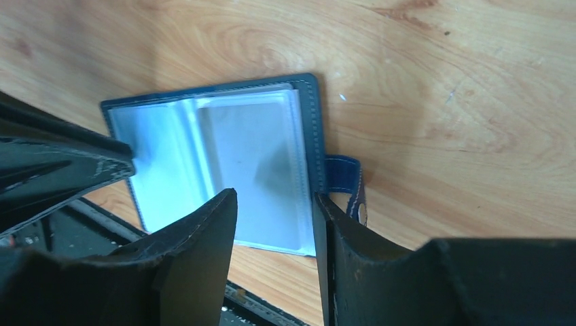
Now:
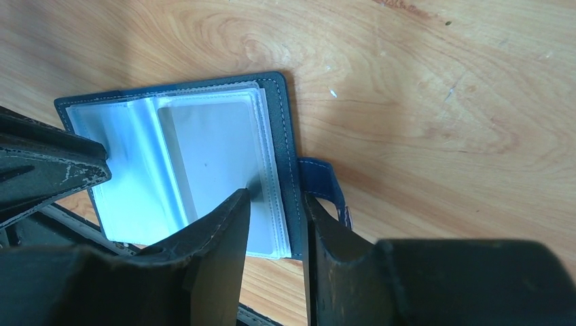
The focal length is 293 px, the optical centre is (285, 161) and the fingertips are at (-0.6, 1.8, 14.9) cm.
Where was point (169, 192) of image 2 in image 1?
[202, 186]
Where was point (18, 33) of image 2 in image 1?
[57, 43]
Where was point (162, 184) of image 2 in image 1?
[196, 178]
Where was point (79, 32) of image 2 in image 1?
[113, 42]
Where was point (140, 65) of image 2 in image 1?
[167, 72]
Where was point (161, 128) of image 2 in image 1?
[199, 127]
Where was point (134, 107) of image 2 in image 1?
[174, 108]
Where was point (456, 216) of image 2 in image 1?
[458, 212]
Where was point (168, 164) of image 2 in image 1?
[202, 160]
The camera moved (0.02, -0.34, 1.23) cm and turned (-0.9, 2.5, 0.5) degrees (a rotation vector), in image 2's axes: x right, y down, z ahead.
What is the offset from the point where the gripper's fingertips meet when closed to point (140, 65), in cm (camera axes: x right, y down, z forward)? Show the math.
In image 1: (167, 72)
Lens distortion: small, but the point shifts too little to triangulate reliably
Depth ≈ 15.5 cm
Right of the camera = (x - centre x) · depth / focal length = (140 - 285) · 15.5 / 293 = -7.7 cm
Down from the camera = (y - centre y) · depth / focal length = (65 - 161) · 15.5 / 293 = -5.1 cm
From the fingertips = (right, down, depth) - fingertips = (-7.7, -5.1, 15.5) - (-0.6, 1.8, 14.9) = (-7.1, -6.9, 0.6) cm
Would the fingertips close on that exact spot? no
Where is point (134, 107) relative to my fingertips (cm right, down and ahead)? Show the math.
In image 1: (174, 108)
Lens distortion: too large to triangulate
Depth ≈ 16.0 cm
Right of the camera = (x - centre x) · depth / focal length = (134 - 285) · 16.0 / 293 = -8.2 cm
Down from the camera = (y - centre y) · depth / focal length = (107 - 161) · 16.0 / 293 = -2.9 cm
From the fingertips = (right, down, depth) - fingertips = (-8.2, -2.9, 16.0) - (-0.6, 1.8, 14.9) = (-7.6, -4.7, 1.1) cm
Would the fingertips close on that exact spot? no
